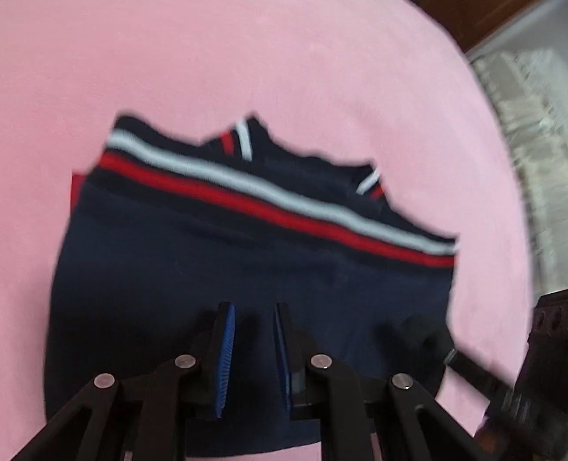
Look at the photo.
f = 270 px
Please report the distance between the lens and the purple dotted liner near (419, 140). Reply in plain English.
I'd need a view that shows the purple dotted liner, and this one doesn't.
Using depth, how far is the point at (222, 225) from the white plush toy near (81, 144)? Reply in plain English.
I can't find the white plush toy in this picture.
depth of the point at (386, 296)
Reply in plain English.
Roughly 20.5cm from the viewpoint.
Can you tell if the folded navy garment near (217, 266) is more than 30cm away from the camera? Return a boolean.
False
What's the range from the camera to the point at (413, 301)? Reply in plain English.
Depth: 21.5cm.
